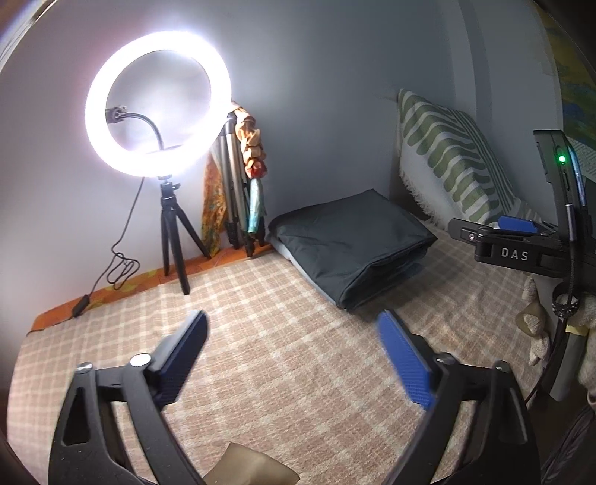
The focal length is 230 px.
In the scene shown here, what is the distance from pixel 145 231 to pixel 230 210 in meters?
0.198

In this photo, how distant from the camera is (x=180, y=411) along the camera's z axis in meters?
0.197

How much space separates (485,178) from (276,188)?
28.00 inches

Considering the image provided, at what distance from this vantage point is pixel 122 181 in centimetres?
35.9

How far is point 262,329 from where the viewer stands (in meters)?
0.318

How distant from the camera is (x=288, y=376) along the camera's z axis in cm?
24.8

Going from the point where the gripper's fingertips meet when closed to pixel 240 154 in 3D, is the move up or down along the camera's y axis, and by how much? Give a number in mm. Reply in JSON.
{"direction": "up", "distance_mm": 211}

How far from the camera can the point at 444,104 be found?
0.730 metres

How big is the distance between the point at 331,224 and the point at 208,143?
0.292 meters

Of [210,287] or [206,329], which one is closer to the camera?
[206,329]

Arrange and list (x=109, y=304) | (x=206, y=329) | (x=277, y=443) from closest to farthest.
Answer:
(x=206, y=329), (x=277, y=443), (x=109, y=304)

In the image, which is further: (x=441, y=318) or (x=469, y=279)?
(x=469, y=279)

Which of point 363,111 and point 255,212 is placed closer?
point 255,212

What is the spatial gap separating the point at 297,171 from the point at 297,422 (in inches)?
20.96

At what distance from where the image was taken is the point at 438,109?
56.5 centimetres

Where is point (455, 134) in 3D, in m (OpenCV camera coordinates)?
(0.528, -0.371, 0.545)

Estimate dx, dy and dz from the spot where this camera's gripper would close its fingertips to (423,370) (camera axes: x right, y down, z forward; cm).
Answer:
(4.5, 0.7, -6.9)

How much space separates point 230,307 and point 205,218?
22.3 cm

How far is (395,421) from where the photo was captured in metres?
0.178

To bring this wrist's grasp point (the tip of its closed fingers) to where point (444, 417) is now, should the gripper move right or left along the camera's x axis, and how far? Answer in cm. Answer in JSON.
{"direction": "right", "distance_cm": 4.1}

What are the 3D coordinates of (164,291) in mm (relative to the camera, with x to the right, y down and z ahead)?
(-253, 85, 395)

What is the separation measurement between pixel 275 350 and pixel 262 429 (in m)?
0.114

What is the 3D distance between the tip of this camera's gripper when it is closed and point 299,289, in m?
0.265

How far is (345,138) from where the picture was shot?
58.8 cm

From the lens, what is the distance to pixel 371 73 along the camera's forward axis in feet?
1.716

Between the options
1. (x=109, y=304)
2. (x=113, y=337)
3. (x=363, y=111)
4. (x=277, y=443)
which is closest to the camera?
(x=277, y=443)

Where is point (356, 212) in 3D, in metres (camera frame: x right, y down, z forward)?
(0.133, -0.074, 0.470)
